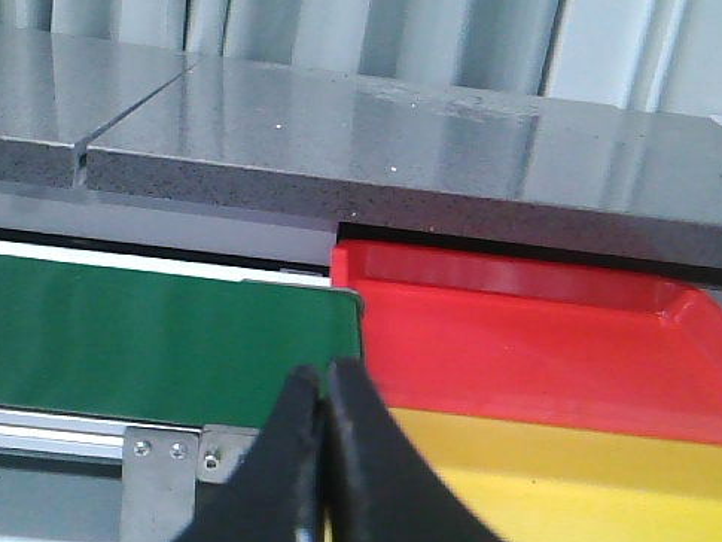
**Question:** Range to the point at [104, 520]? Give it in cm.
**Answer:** 35.9 cm

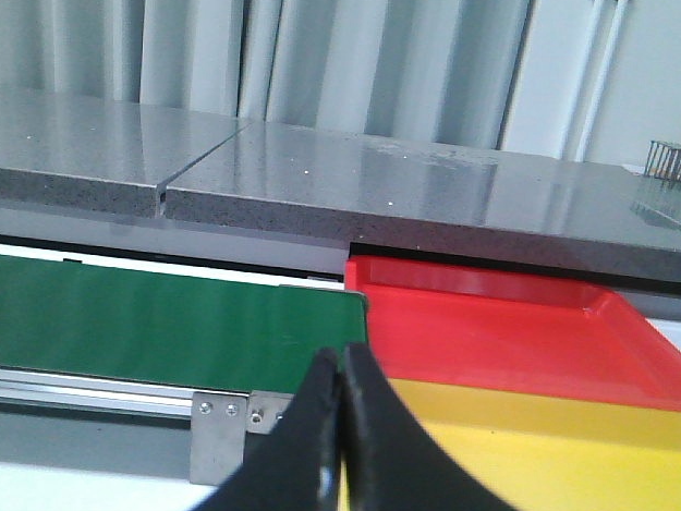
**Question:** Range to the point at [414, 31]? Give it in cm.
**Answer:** 118.0 cm

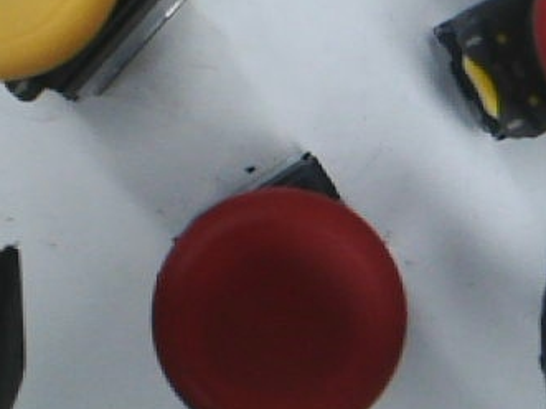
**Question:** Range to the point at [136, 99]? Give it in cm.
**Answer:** 19.2 cm

